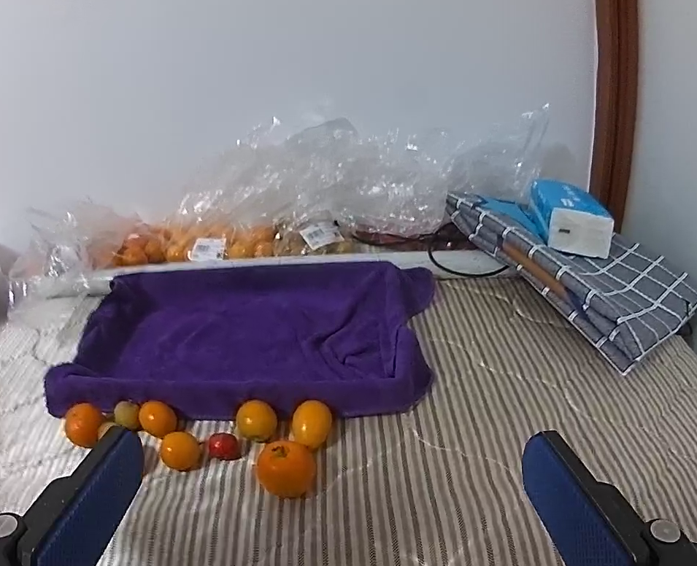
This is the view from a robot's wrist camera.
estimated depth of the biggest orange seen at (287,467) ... 12 inches
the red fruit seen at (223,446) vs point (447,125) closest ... the red fruit seen at (223,446)
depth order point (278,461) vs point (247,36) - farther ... point (247,36)
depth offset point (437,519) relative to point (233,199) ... -15 inches
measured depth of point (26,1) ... 19 inches
